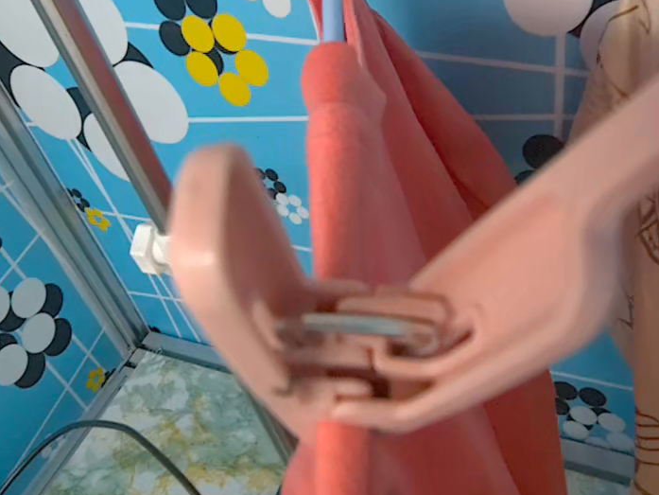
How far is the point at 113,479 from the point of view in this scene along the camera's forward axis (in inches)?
29.54

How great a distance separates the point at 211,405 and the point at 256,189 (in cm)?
75.2

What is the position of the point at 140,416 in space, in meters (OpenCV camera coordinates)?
(-0.231, 0.189, 0.798)

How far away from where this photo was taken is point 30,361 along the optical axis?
33.13 inches

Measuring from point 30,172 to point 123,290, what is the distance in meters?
0.217

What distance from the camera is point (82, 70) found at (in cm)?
29.1

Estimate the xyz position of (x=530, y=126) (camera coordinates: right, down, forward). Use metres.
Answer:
(0.148, -0.085, 0.461)

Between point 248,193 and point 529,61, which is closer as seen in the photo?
point 248,193

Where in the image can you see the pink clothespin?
[510, 262]

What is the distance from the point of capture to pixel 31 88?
2.211ft

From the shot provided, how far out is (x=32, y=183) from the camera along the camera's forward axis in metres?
0.767

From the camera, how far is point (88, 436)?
79.6 centimetres

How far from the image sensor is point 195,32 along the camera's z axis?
1.739ft

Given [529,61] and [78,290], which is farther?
[78,290]

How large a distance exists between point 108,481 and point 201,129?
0.403 meters

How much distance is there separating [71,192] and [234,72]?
1.132 feet

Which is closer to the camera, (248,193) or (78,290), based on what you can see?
(248,193)

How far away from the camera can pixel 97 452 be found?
0.779m

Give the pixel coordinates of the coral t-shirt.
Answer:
(419, 171)
